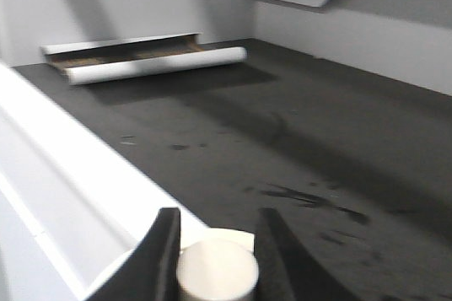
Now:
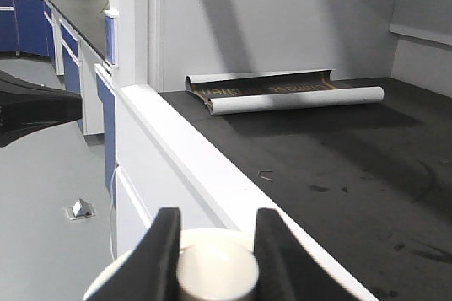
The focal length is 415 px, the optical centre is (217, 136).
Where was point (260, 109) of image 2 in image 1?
[124, 76]
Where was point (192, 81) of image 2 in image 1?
[48, 52]
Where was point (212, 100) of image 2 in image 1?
[72, 70]
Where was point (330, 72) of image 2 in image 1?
[196, 35]
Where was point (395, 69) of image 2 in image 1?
[257, 30]
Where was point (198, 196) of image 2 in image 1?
[55, 170]
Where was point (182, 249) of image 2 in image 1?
on the gripper
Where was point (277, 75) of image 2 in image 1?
[141, 41]
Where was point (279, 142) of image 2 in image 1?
[143, 108]
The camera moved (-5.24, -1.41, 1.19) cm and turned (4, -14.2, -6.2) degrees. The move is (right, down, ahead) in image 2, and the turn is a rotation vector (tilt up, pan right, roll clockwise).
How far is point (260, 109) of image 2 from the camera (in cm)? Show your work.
Same point in image 1: (124, 76)
Lens distortion: small
Corrected for the turn = (124, 76) rotated by (-4, 14.2, 6.2) degrees = (234, 103)
Parallax in x = 234 - 260 = -26 px
Pixels from centre = 234 - 217 = 17 px
Depth = (focal length * move right - pixels from centre * move ahead) / parallax = (415 * (-5.24) - 17 * 1.19) / (-26) = (-2174.6 - 20.23) / (-26) = -2194.83 / (-26) = 84.4 cm
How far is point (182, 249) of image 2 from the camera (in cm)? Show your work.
Same point in image 1: it moves with the camera, so can't triangulate
Estimated depth: about 9.4 cm
